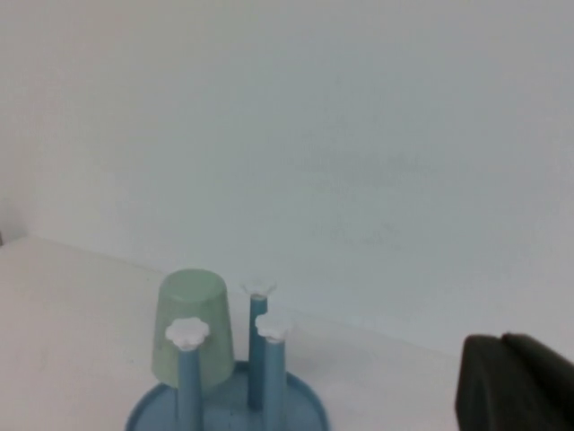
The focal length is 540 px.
Query: Can you measure the light-blue cup stand at column 296, row 409 to the point at column 482, row 203 (inches)?
Result: About 10.1 in.
Query: Work out how far the point at column 394, row 315 is from the point at column 247, row 18. In inches, please.
Result: About 13.9 in.
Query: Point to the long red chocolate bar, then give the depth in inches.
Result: This photo doesn't show any long red chocolate bar.
